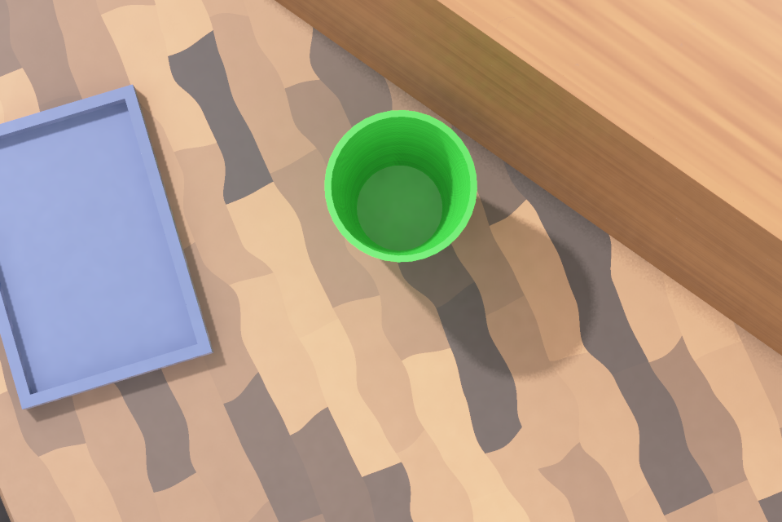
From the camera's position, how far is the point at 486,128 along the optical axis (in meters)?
1.075

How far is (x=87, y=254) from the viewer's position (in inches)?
44.44

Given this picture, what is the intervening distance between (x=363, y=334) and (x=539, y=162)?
0.134m

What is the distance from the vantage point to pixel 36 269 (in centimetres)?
112.8

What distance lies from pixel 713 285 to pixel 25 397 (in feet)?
1.115

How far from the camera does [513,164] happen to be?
1125 millimetres

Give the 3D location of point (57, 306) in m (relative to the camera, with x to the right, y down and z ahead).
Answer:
(-0.166, 0.023, 1.127)

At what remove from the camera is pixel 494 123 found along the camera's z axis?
3.432 ft

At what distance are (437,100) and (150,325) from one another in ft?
0.596

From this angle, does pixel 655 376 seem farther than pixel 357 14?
Yes

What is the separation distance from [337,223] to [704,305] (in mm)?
210

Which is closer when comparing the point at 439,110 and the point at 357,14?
the point at 357,14

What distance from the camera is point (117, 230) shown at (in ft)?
3.706

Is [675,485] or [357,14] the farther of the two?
[675,485]

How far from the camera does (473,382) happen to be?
1127mm

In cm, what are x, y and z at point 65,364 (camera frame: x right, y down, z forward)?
(-16.2, 5.2, 112.4)

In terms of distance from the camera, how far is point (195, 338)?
111.6cm
